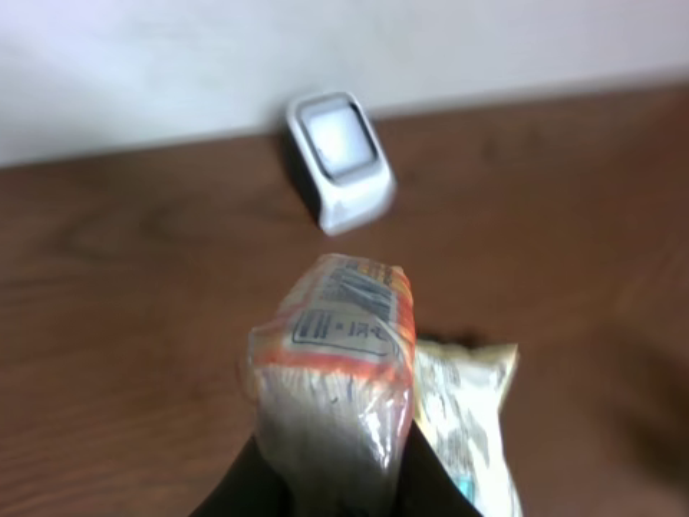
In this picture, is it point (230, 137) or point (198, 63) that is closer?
point (198, 63)

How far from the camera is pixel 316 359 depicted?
6.8 cm

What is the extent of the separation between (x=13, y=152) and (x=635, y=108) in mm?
886

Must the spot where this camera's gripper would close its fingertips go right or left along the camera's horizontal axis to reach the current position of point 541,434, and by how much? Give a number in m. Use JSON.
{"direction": "right", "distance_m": 0.207}

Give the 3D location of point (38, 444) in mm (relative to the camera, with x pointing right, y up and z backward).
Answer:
(-247, -150, -362)

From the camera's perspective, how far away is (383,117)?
0.617 m

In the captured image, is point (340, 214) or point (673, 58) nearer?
point (340, 214)

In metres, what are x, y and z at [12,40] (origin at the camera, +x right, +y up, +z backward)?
(-0.256, 0.167, -0.345)

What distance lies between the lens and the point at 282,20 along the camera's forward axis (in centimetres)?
42.3

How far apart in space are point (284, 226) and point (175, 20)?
0.221m

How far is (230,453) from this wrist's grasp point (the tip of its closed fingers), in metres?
0.344

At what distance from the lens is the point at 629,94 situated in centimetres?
79.8

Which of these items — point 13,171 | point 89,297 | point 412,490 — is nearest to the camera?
point 412,490

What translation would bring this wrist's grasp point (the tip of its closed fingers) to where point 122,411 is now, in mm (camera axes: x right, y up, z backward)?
(-185, -97, -294)

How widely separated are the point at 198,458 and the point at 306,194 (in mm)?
285

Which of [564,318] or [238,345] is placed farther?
[564,318]

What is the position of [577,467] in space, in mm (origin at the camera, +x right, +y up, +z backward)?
(236, -212, -477)

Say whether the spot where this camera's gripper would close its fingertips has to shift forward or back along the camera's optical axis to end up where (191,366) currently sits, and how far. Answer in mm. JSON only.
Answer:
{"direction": "forward", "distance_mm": 325}

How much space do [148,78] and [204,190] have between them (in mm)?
125

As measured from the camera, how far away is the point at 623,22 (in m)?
0.622

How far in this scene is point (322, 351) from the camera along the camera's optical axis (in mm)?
69

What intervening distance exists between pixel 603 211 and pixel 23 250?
0.700 meters

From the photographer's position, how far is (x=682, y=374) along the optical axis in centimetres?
56.4

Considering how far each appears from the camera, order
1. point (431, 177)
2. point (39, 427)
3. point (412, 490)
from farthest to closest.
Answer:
point (431, 177) → point (39, 427) → point (412, 490)

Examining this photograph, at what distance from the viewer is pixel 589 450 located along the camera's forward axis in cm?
48.9

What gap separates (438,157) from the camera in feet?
2.021

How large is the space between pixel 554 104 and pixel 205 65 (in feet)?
1.797
